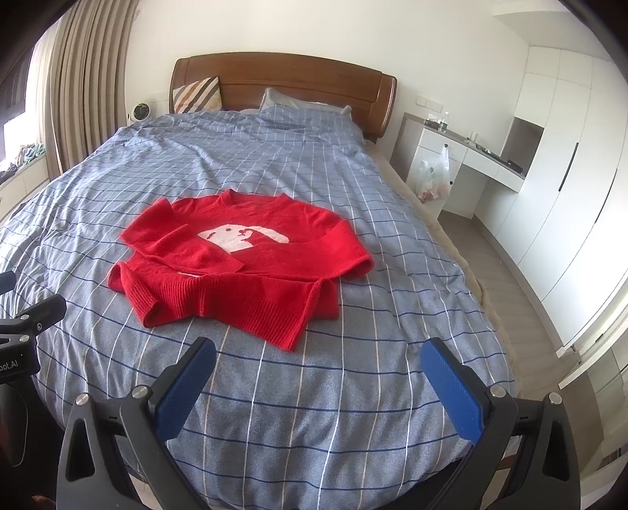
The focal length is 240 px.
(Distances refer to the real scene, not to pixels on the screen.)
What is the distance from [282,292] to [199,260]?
0.146 m

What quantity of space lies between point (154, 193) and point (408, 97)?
6.634 feet

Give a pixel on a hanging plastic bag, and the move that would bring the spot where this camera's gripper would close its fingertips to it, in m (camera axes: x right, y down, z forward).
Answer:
(432, 177), offset (0.838, -0.707, 1.396)

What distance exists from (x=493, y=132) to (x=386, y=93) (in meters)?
1.247

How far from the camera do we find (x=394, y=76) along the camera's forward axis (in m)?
1.382

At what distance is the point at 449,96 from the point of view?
1.486 metres

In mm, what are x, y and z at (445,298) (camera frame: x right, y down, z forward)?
(230, 53, 388)

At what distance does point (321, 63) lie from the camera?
130.9 centimetres

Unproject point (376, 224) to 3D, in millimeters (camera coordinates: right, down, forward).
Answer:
(137, -103, 535)

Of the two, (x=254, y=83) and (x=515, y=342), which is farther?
(x=254, y=83)

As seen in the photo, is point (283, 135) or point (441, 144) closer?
point (283, 135)

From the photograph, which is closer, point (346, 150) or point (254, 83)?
point (346, 150)

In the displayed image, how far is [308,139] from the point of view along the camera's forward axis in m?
1.106

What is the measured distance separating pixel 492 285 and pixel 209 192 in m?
1.871

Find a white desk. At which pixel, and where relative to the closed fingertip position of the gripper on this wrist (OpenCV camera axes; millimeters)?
[463, 157], offset (1106, -880, 1306)

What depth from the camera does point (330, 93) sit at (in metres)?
1.457

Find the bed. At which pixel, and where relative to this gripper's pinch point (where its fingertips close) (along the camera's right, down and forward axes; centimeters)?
(353,392), offset (4.2, 10.9, 12.7)

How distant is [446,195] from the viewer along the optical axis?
1.615 metres

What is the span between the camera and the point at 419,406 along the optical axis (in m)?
0.253

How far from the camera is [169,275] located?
27.8 cm
